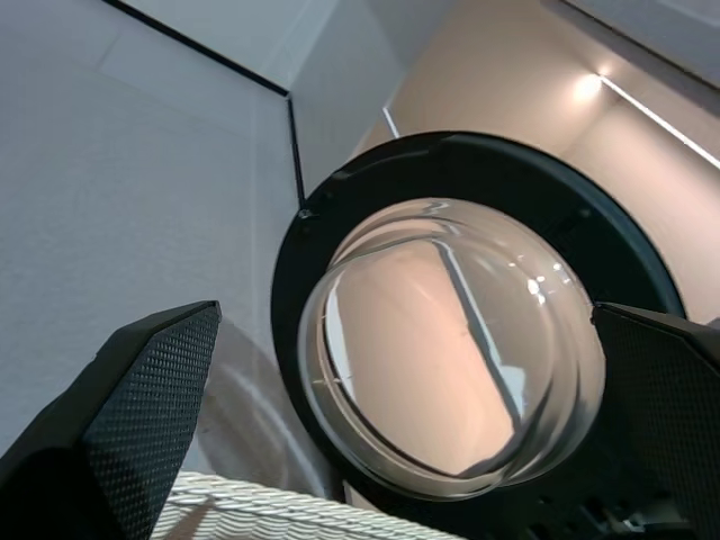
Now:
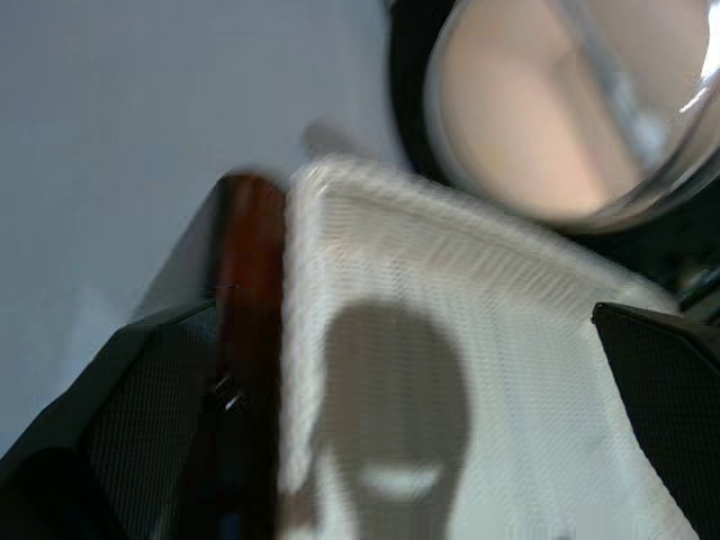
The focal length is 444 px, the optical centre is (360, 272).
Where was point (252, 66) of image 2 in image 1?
[147, 259]
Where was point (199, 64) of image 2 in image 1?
[87, 255]
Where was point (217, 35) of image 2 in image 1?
[116, 227]
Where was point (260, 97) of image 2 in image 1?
[149, 291]
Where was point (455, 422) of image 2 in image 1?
out of view
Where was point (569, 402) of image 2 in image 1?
out of view
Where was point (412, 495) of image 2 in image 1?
out of view
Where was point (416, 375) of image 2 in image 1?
out of view
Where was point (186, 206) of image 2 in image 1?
[25, 421]
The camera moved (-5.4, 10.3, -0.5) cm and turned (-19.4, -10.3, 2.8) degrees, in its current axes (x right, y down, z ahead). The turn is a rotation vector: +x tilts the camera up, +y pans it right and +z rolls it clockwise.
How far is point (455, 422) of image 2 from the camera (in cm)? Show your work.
Match in image 1: out of view, so can't triangulate
Depth by eye ≈ 33.2 cm
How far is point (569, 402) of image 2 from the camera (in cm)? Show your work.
Match in image 1: out of view, so can't triangulate
Depth by eye ≈ 41.2 cm
